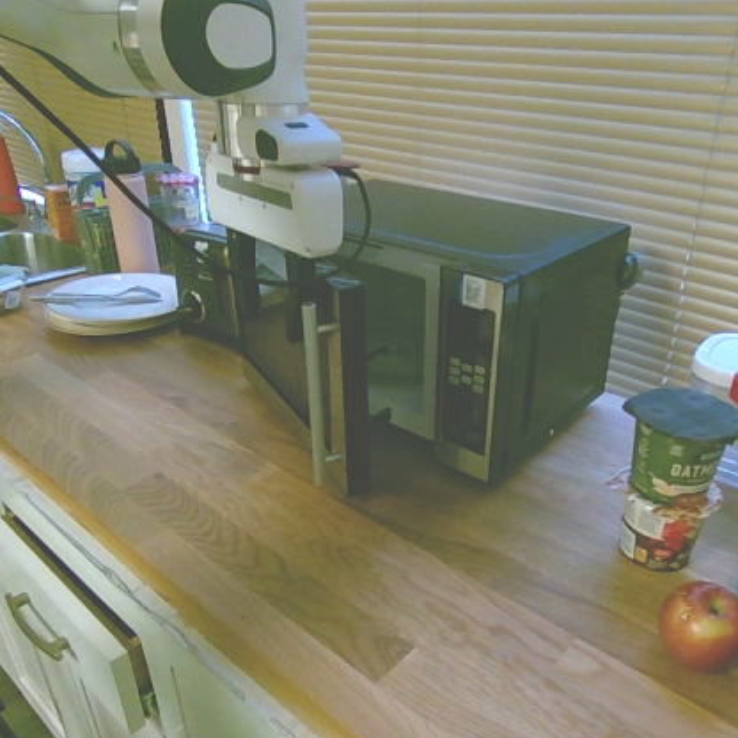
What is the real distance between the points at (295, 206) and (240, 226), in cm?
11.1
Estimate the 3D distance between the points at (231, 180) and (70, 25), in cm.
18.9
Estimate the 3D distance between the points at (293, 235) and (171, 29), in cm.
18.6
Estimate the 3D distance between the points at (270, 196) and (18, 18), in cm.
22.7
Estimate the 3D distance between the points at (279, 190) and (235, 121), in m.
0.067
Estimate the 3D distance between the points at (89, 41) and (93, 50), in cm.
0.6
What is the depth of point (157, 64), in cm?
52.1
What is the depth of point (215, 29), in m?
0.514
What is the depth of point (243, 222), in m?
0.696
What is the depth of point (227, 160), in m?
0.685
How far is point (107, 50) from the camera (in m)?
0.539
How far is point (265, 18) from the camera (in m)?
0.545
